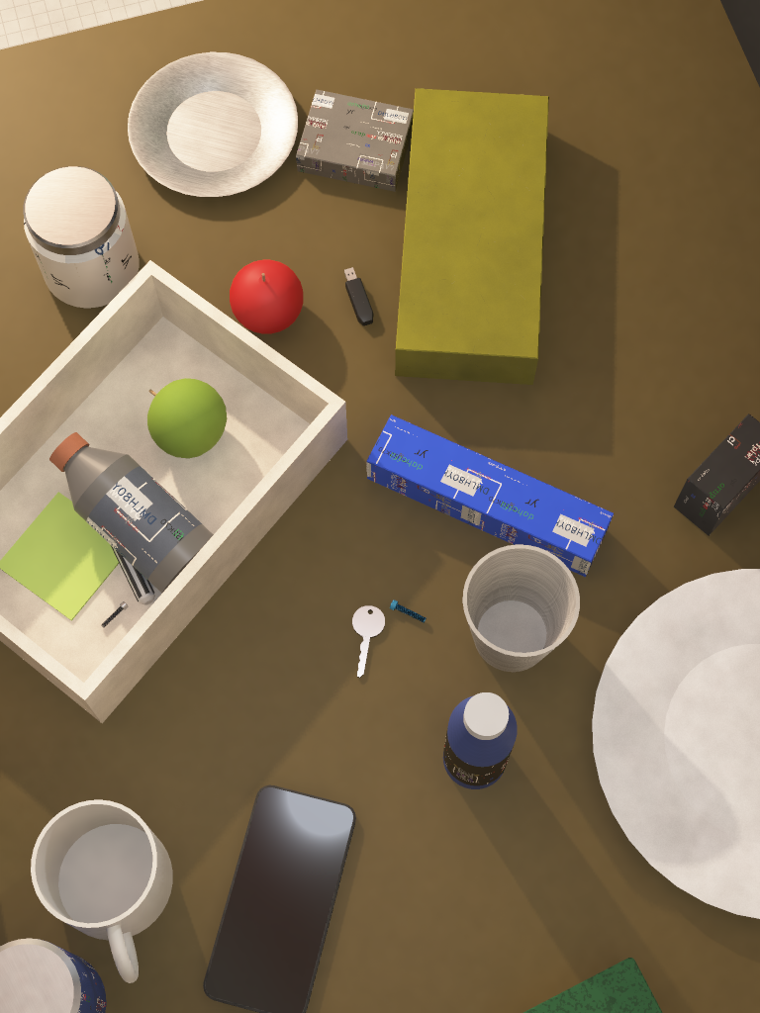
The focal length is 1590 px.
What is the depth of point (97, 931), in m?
1.100
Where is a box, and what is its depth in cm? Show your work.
Location: (355, 140)
Edges: (304, 129), (406, 151)
Span in pixels = √((406 - 304)² + (151 - 129)²) = 104 px
True span ≈ 9.0 cm
Depth = focal length × true span / span in pixels = 1590 × 9.0 / 104 = 137.6 cm
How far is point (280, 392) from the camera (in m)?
1.284
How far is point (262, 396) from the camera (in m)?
1.308
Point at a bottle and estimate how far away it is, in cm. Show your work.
Location: (479, 741)
Edges: (448, 730), (510, 751)
Span in pixels = √((510 - 448)² + (751 - 730)²) = 65 px
True span ≈ 4.6 cm
Depth = focal length × true span / span in pixels = 1590 × 4.6 / 65 = 112.5 cm
